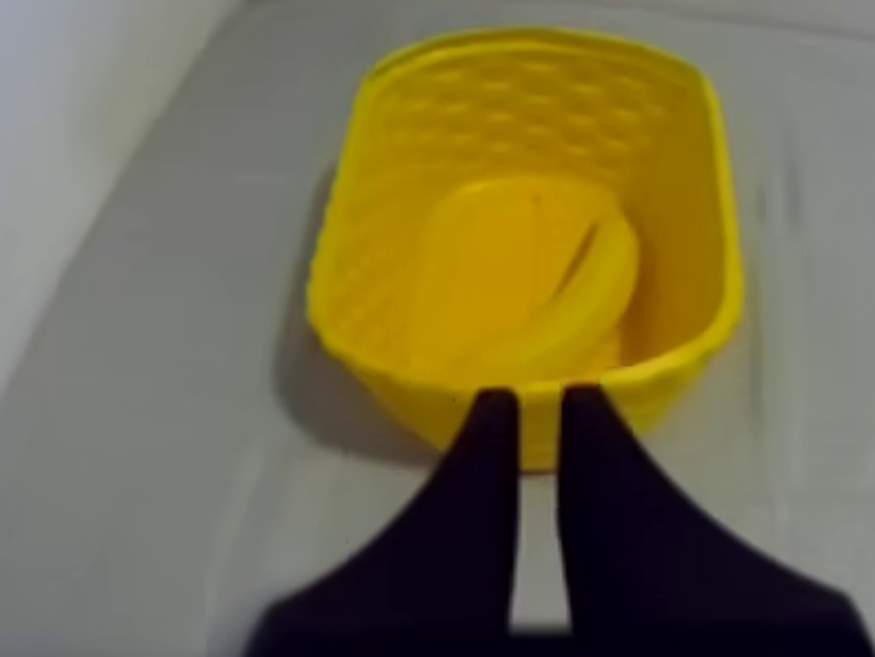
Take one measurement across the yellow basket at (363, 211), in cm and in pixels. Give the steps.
Actual size ≈ 19.8 cm
Edges: (329, 191), (739, 297)
Size in the image = sqrt((739 - 329)^2 + (297 - 191)^2) = 423 px
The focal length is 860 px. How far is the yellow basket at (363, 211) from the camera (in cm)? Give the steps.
Depth = focal length * actual size / size in the image = 860 * 19.8 / 423 = 40.3 cm
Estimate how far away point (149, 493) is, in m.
0.435
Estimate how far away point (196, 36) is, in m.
0.654
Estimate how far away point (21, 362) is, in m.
0.485
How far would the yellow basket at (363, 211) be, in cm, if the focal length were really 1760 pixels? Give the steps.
Depth = focal length * actual size / size in the image = 1760 * 19.8 / 423 = 82.4 cm
